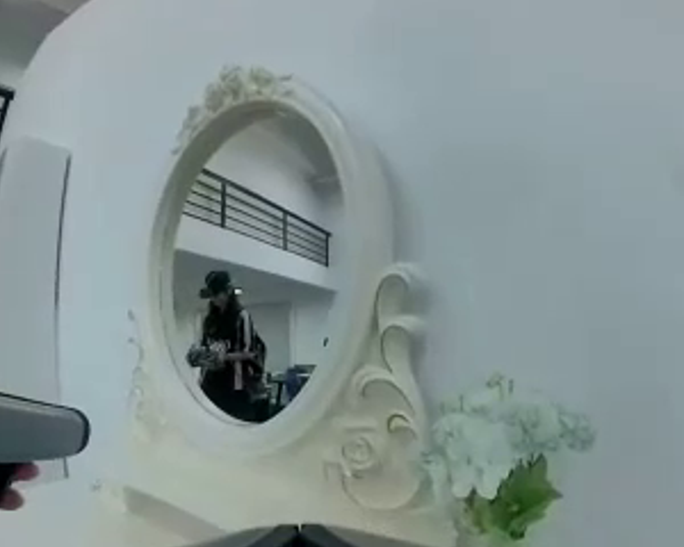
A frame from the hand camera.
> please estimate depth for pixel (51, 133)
Approximately 1.411 meters.
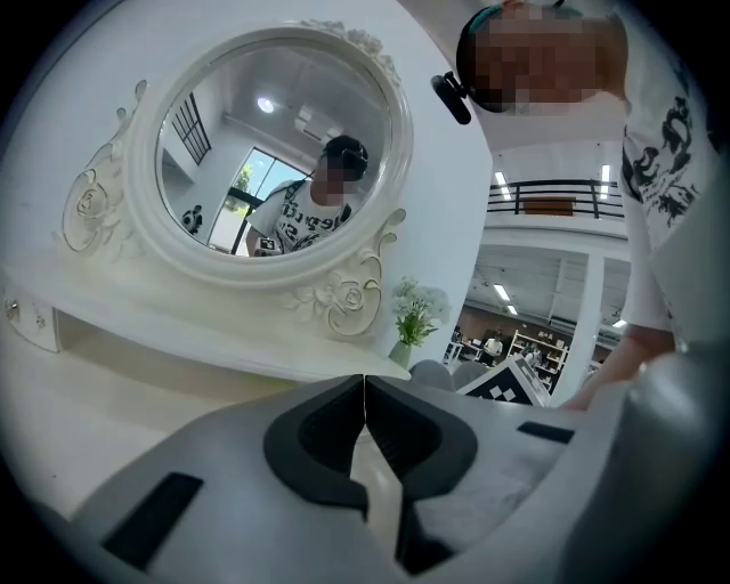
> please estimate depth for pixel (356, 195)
Approximately 0.327 meters.
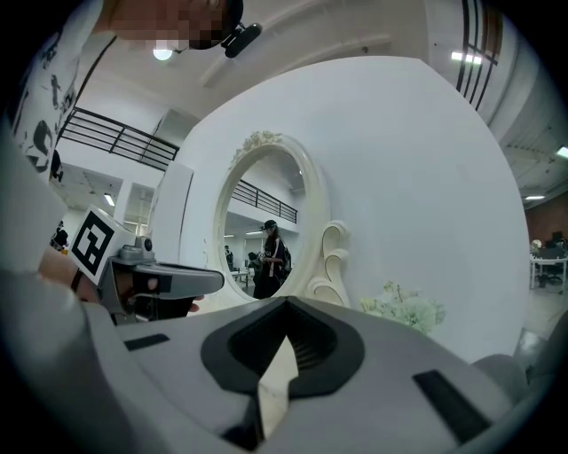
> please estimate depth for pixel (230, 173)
Approximately 0.570 meters.
